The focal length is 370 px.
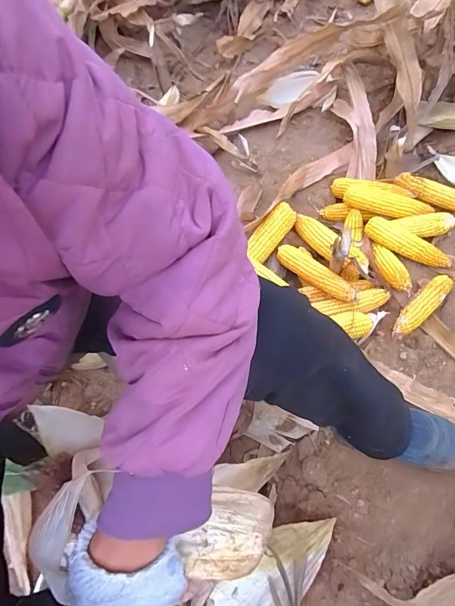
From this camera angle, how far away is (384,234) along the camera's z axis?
0.776 metres

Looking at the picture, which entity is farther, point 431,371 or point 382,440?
point 431,371

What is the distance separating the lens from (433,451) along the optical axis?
0.542 metres

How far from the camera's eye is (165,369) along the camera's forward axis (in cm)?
24.5

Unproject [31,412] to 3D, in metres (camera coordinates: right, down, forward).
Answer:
(-0.178, 0.102, 0.374)

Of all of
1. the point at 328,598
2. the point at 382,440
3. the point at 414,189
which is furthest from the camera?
the point at 414,189

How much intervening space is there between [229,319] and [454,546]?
2.009ft

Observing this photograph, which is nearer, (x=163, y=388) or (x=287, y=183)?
(x=163, y=388)

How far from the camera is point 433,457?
0.541m

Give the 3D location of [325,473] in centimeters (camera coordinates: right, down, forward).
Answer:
(17.1, 29.2, 62.4)

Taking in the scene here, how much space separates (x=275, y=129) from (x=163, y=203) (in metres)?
0.954

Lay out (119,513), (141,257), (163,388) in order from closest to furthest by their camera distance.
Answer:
(141,257)
(163,388)
(119,513)

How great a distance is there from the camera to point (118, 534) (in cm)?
27.8

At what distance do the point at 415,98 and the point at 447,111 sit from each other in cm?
17.3

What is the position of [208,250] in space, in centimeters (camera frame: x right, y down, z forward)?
(-1.0, -3.2, 22.4)

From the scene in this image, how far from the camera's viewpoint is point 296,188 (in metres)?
0.885

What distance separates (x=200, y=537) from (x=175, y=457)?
0.138 m

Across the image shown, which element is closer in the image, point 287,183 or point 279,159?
point 287,183

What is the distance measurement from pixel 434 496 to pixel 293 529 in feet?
0.770

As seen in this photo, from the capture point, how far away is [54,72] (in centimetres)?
16.0

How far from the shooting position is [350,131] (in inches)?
37.21

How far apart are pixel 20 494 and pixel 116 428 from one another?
579 mm

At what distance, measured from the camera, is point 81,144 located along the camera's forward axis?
6.63 inches
